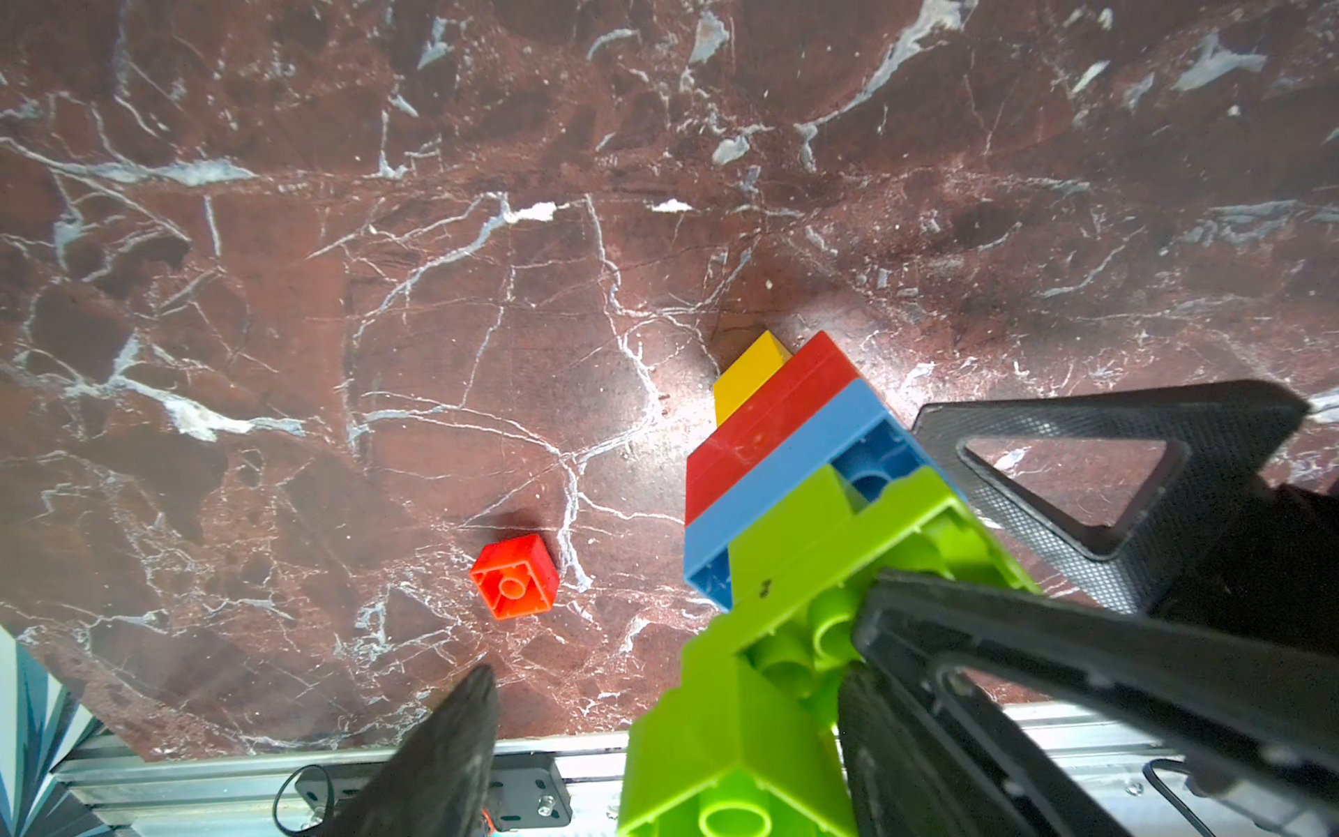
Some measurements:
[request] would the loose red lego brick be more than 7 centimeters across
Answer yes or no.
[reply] no
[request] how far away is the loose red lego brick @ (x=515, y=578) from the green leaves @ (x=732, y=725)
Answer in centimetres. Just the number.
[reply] 17.5
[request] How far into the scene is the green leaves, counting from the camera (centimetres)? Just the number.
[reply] 8.2
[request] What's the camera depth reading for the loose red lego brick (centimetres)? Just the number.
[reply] 23.2
